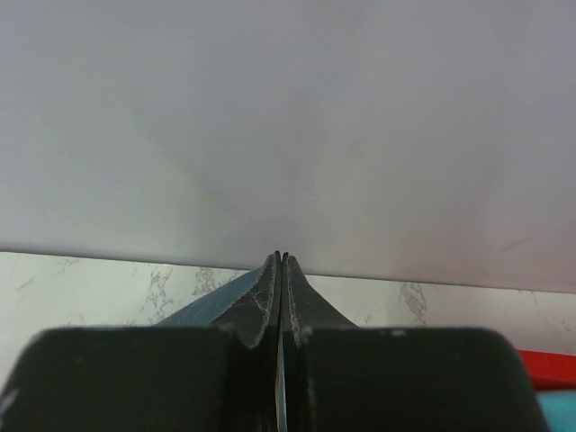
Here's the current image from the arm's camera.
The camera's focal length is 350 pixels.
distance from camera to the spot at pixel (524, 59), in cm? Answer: 11.3 cm.
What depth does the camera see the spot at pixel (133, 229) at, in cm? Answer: 24.2 cm.
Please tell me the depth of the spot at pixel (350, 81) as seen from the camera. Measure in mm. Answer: 124 mm.
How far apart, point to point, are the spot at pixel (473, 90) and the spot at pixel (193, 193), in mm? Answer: 144 mm.
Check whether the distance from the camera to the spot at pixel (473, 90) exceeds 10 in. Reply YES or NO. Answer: NO.
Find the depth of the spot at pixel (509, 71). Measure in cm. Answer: 11.7 cm.
